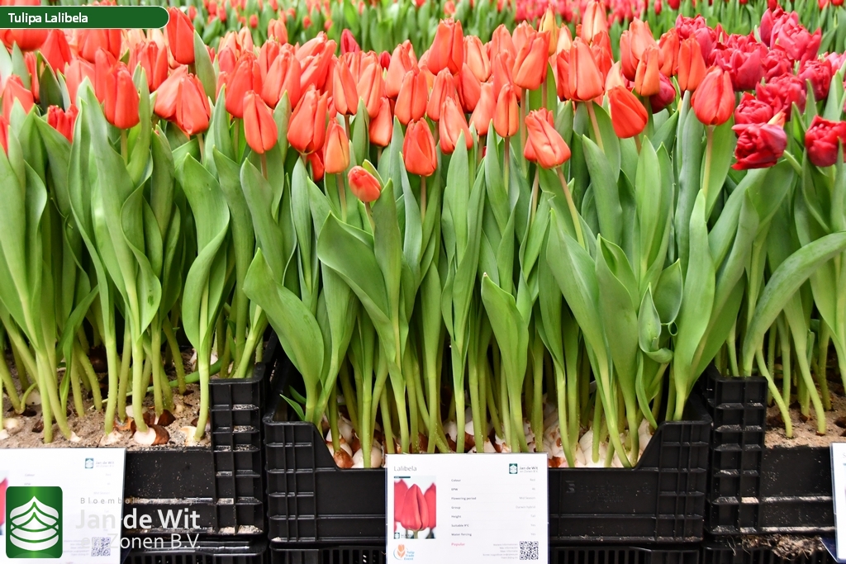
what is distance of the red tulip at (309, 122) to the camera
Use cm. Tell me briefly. 101.1 centimetres.
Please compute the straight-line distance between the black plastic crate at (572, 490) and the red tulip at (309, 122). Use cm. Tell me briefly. ~42.5 centimetres
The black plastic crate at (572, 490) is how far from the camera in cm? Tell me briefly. Close to 106.6 centimetres.
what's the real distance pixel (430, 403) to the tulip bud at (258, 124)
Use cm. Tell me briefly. Around 32.1 centimetres.
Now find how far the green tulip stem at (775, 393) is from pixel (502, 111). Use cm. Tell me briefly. They're about 39.4 centimetres apart.
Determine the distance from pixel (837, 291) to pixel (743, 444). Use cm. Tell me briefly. Somewhere around 18.1 centimetres.
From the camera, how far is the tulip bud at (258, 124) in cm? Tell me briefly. I'd estimate 101.0 centimetres.
